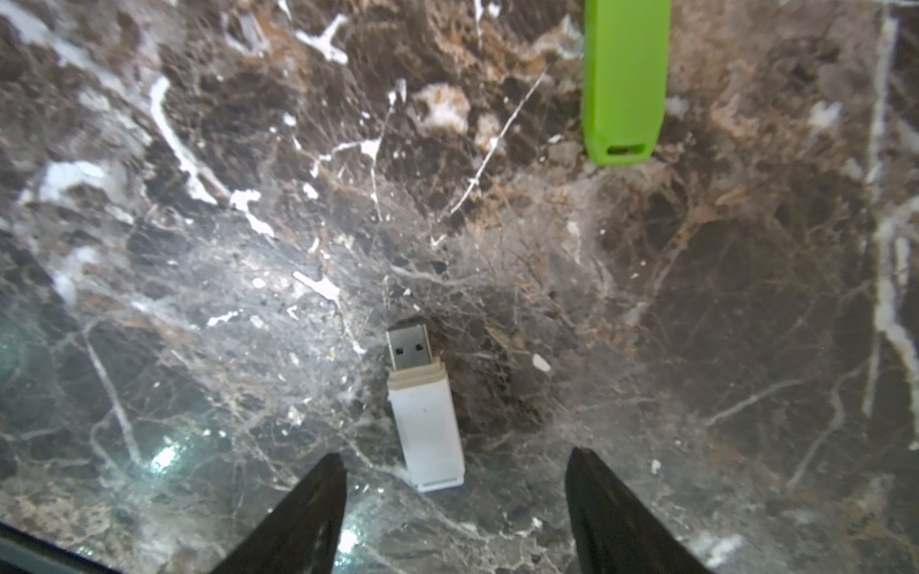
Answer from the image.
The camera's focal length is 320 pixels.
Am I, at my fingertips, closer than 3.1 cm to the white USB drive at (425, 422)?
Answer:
Yes
